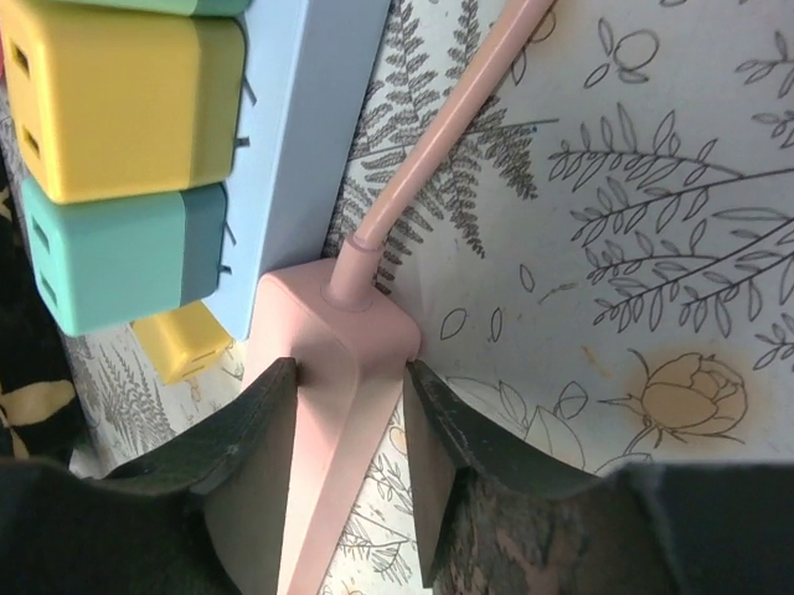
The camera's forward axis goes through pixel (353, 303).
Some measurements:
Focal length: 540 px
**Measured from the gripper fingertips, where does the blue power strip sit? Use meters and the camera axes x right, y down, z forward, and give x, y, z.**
(-0.008, -0.077, -0.031)

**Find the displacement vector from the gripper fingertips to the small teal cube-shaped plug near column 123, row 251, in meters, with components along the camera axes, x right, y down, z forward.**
(-0.059, -0.032, -0.010)

